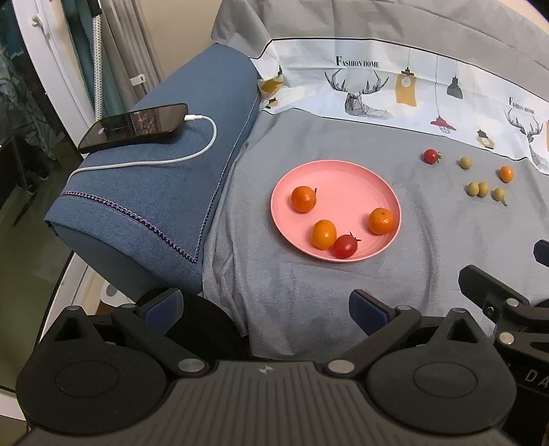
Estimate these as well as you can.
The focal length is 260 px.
Q: the depth at the surface at x=175, y=110? No need to be exact.
A: I'd estimate 31 centimeters.
Q: Let me know whether the surface at x=440, y=182 is farther from the camera than 20 centimeters.
A: Yes.
Q: Give me the depth of the surface at x=88, y=246. No need to be exact.
A: Somewhere near 24 centimeters.
Q: Is it more than 20 centimeters from the camera to the surface at x=448, y=155?
A: Yes.
Q: Camera distance of the surface at x=234, y=226? No need to be exact.
A: The camera is 36 centimeters from the surface at x=234, y=226.
Q: How far from the surface at x=448, y=155 is the surface at x=88, y=246? No need to be exact.
A: Just about 68 centimeters.
Q: What depth does the camera see the surface at x=311, y=47 at? No need to be exact.
A: Estimated at 56 centimeters.
Q: the depth at the surface at x=430, y=126? No need to be exact.
A: Around 52 centimeters.
